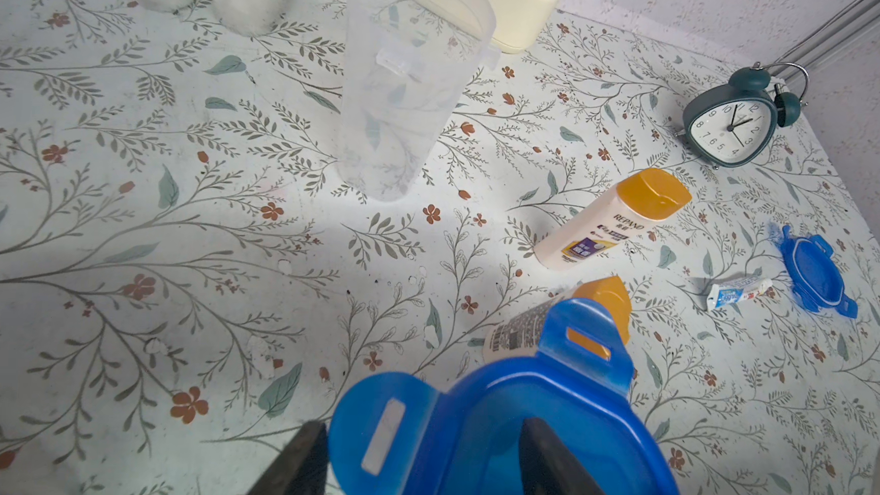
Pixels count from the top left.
left/right distance from the fingertips to the toothpaste tube at (738, 289)
A. 31.2 cm to the right
B. 31.2 cm to the left
A.
Find the gripper displacement, left-right and up-down in the camera view, that aligns it with the blue lid at (440, 482). (Unit: cm)
0.2 cm to the right / 0.1 cm down
Right or left: which way to slide the gripper toward the white bottle at (650, 196)?
A. right
B. left
A.
What's the approach-axis offset to the white bottle at (650, 196) from the fingertips?
A. 20.7 cm
B. 14.0 cm
B.
Looking down the gripper's axis, how far ahead of the tips is the toothpaste tube at (738, 289)?
A. 239.5 cm
B. 109.2 cm
C. 22.7 cm
D. 49.8 cm
C.
